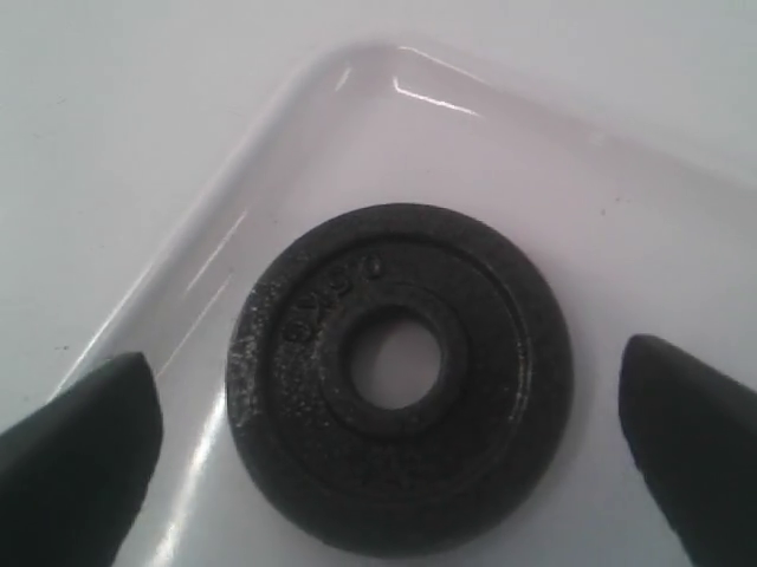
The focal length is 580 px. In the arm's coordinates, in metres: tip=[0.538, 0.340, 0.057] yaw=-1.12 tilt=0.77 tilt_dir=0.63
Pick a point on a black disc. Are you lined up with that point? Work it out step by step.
Black disc: at (414, 478)
Spot straight below the gripper: (389, 427)
Offset right in the picture ≈ 0.006 m
Offset up in the picture ≈ -0.012 m
Picture right, in the arm's axes = (cos(yaw), sin(yaw)) = (cos(-1.12), sin(-1.12)) = (0.436, -0.900)
Picture up, in the arm's axes = (-sin(yaw), cos(yaw)) = (0.900, 0.436)
Move = offset right * picture right + offset up * picture up = 0.006 * (0.436, -0.900) + (-0.012) * (0.900, 0.436) = (-0.008, -0.011) m
Target = tip + move = (0.538, 0.340) + (-0.008, -0.011) = (0.530, 0.329) m
Distance to move = sqrt((-0.008)^2 + (-0.011)^2) = 0.014 m
Lined up (within 0.02 m)? 0.014 < 0.02, so yes
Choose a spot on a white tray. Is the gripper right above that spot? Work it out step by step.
White tray: at (640, 236)
Spot straight below the gripper: (389, 427)
Offset right in the picture ≈ 0.071 m
Offset up in the picture ≈ 0.055 m
Picture right, in the arm's axes = (cos(yaw), sin(yaw)) = (cos(-1.12), sin(-1.12)) = (0.436, -0.900)
Picture up, in the arm's axes = (-sin(yaw), cos(yaw)) = (0.900, 0.436)
Move = offset right * picture right + offset up * picture up = 0.071 * (0.436, -0.900) + 0.055 * (0.900, 0.436) = (0.080, -0.040) m
Target = tip + move = (0.538, 0.340) + (0.080, -0.040) = (0.618, 0.300) m
Distance to move = sqrt(0.080^2 + (-0.040)^2) = 0.089 m
Lined up (within 0.02 m)? 0.089 >= 0.02, so no
